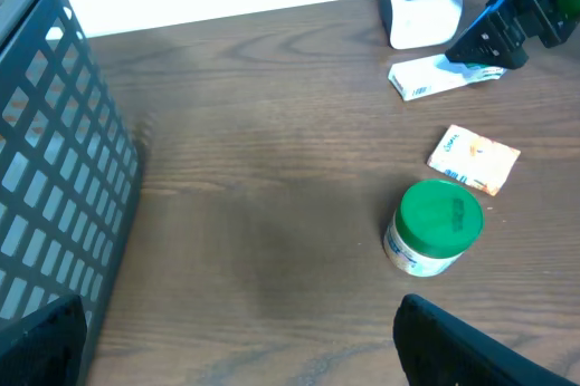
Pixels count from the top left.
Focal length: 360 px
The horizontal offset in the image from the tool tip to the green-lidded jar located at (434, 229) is 162 millimeters to the right.
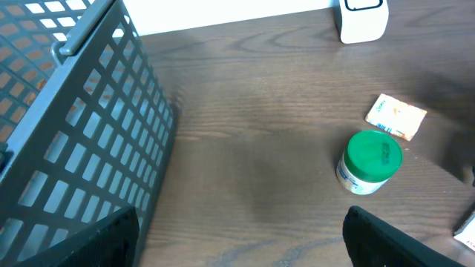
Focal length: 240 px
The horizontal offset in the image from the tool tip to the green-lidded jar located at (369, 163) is 165 millimeters to the right.
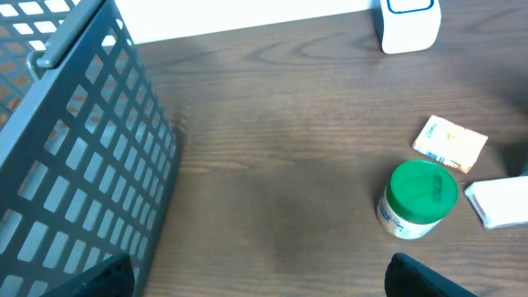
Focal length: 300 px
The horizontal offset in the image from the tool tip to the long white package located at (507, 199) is 294 millimeters to the right.
